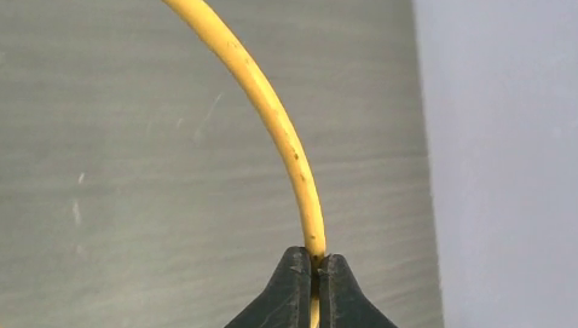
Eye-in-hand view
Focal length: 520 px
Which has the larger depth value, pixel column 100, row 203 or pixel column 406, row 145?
Pixel column 406, row 145, by depth.
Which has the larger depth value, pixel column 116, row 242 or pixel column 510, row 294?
Pixel column 510, row 294, by depth.
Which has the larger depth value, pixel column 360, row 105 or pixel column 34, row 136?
Pixel column 360, row 105, by depth.
